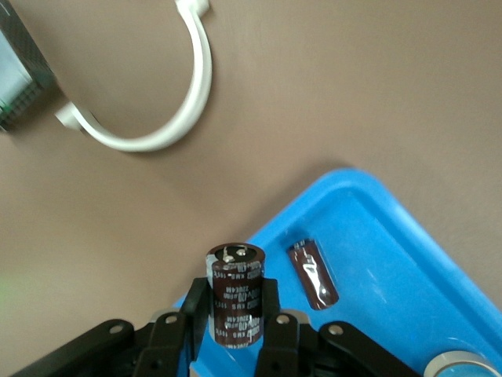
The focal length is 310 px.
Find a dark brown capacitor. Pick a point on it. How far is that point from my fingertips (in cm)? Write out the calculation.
Where the fingertips would meet: pixel (234, 306), depth ≈ 16.4 cm
Dark brown capacitor: pixel (233, 294), depth ≈ 14.8 cm
Ahead = object depth - fingertip depth = 14.8 - 16.4 = -1.6 cm
Right of the fingertips ≈ 0.1 cm
Down from the fingertips ≈ -1.3 cm
Distance = √(ahead² + right² + down²) = √((-1.6)² + 0.1² + (-1.3)²) = 2.1 cm
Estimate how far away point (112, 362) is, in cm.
10.3
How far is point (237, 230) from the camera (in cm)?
31.9
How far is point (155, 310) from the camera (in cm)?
35.5
